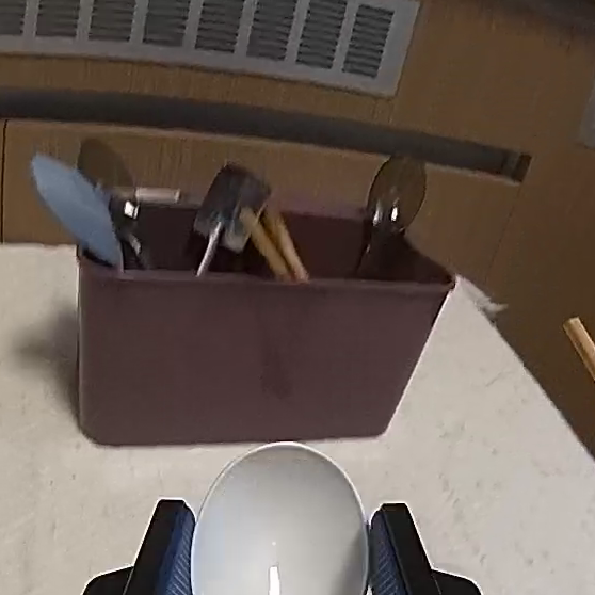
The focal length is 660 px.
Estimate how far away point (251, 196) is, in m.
0.335
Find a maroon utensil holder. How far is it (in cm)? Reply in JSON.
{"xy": [183, 358], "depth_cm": 30.4}
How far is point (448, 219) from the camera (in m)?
0.564
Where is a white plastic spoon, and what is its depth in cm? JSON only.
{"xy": [278, 536], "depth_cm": 13.0}
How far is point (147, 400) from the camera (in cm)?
31.4
